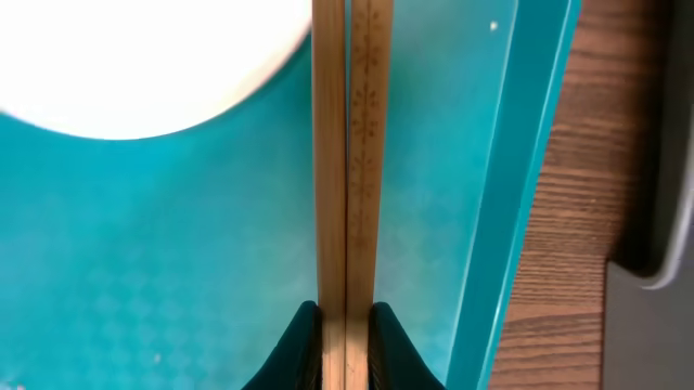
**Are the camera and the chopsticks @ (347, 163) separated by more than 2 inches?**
Yes.

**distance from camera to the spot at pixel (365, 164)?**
3.0 inches.

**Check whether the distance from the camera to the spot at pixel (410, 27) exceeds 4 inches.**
Yes.

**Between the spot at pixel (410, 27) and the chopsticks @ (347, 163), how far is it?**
3.5 inches.

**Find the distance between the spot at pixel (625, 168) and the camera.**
6.1 inches.

